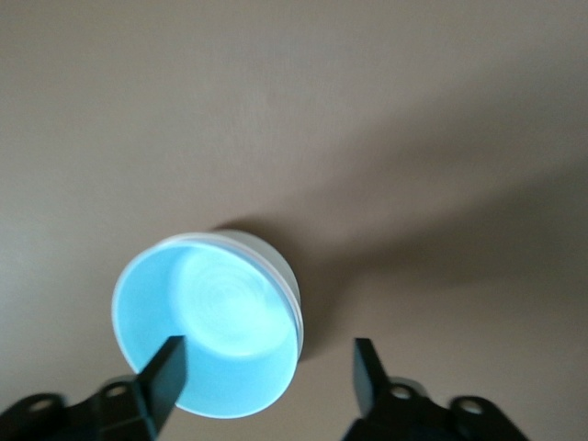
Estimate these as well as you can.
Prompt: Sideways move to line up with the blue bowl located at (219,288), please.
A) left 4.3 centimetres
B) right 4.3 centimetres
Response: A) left 4.3 centimetres

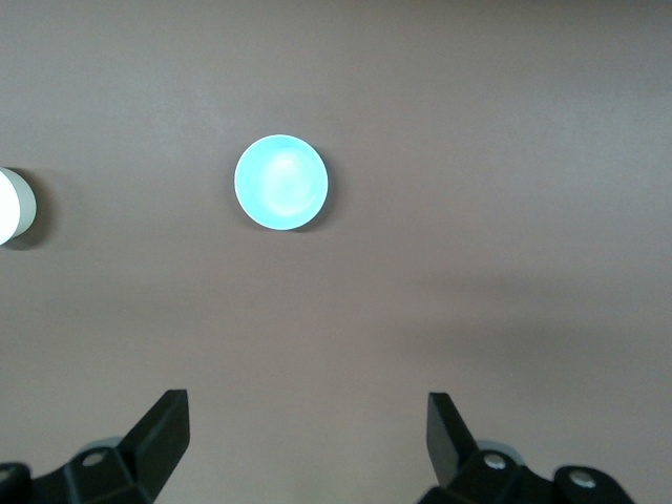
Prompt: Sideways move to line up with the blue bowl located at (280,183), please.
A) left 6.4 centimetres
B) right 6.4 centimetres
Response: A) left 6.4 centimetres

